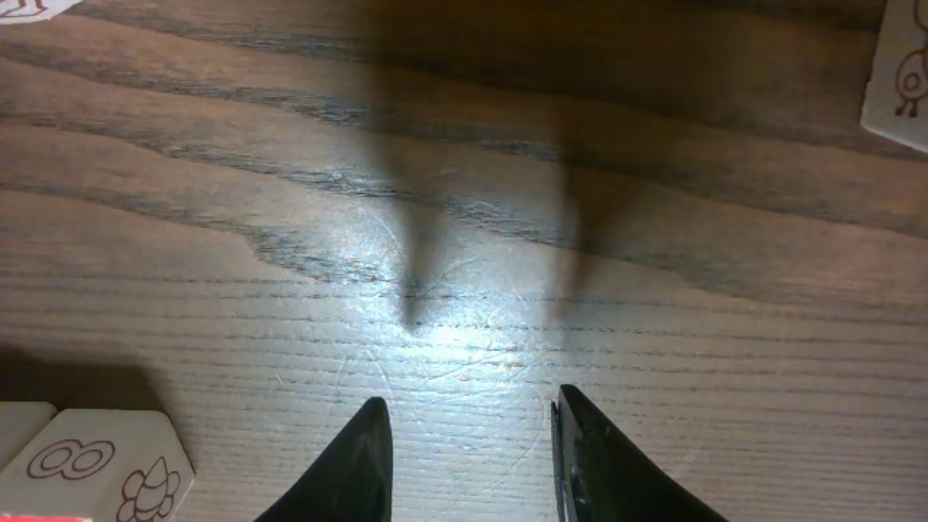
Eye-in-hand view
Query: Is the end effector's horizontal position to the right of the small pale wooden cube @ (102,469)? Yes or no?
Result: yes
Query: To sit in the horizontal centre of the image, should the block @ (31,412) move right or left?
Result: right
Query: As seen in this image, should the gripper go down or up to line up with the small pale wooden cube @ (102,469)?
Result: down
